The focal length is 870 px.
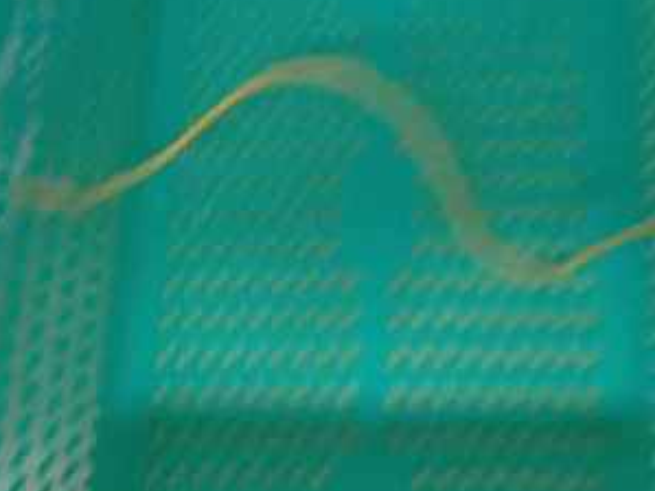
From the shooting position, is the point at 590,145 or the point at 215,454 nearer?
the point at 215,454

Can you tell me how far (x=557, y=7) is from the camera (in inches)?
15.00

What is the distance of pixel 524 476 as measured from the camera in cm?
29.9

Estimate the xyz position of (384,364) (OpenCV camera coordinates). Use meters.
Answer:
(0.022, 0.045, 0.322)

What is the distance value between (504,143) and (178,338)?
15.2 cm

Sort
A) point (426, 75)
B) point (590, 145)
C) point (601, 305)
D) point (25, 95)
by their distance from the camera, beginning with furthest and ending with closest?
1. point (426, 75)
2. point (590, 145)
3. point (601, 305)
4. point (25, 95)

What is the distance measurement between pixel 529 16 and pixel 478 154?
70mm

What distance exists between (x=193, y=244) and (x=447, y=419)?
0.407 ft

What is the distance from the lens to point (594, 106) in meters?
0.357

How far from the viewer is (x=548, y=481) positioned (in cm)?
29.7

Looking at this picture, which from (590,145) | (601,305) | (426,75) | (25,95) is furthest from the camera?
(426,75)

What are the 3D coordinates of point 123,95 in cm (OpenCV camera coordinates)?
(-8.2, -5.9, 36.0)

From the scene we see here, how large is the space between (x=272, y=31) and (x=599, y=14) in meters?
0.139

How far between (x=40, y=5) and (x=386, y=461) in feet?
0.663

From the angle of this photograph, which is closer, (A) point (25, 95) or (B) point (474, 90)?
(A) point (25, 95)

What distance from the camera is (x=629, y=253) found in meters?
0.325

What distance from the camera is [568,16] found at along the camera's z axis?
37.9cm

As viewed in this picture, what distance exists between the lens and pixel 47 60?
314 millimetres

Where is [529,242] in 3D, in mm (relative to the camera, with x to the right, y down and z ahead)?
(78, -1, 337)

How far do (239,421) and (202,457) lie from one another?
0.019 m

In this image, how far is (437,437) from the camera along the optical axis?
12.14 inches

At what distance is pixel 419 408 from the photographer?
12.34 inches

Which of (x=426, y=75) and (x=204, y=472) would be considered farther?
(x=426, y=75)
